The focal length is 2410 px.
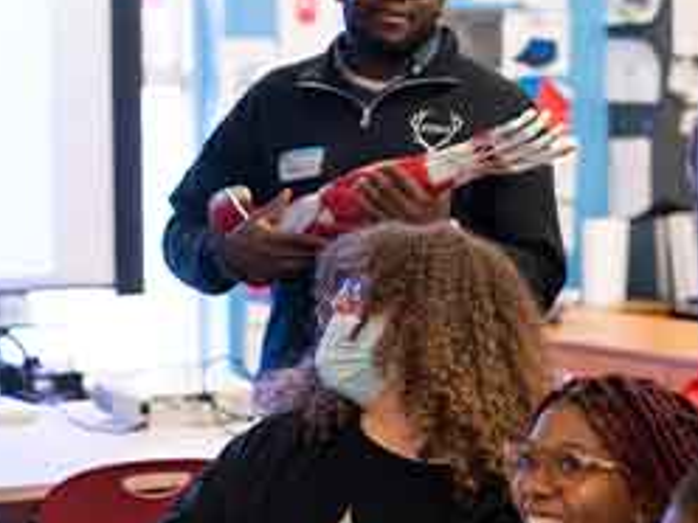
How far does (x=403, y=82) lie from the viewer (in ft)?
12.3

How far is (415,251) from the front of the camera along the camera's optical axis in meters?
2.82

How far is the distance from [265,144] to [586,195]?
4.24 m

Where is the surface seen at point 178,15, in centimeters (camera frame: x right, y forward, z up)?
(-51, 722, 74)

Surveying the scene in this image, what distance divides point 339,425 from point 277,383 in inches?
5.3

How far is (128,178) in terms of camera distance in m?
5.26

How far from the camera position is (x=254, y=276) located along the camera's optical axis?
3.54 meters

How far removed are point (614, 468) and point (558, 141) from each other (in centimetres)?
108

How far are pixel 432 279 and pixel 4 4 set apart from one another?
2.73 m

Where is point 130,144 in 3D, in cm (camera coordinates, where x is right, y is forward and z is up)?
(-48, 526, 26)

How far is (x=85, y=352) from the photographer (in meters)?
7.04

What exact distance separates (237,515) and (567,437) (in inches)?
21.3

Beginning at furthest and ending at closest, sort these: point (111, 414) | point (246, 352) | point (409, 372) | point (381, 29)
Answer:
point (246, 352)
point (111, 414)
point (381, 29)
point (409, 372)

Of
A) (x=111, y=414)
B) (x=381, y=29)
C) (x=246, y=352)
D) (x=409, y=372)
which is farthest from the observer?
(x=246, y=352)

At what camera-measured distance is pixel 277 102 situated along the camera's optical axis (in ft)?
12.5

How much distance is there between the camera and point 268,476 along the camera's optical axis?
9.19 ft

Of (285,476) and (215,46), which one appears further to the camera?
(215,46)

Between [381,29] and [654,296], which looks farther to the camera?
[654,296]

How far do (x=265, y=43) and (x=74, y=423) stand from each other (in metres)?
2.85

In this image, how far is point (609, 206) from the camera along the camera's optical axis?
796cm

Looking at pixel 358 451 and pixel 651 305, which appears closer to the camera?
pixel 358 451

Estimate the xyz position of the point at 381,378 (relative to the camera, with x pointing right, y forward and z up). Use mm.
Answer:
(37, 2754, -134)

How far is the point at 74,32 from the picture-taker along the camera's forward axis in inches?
210
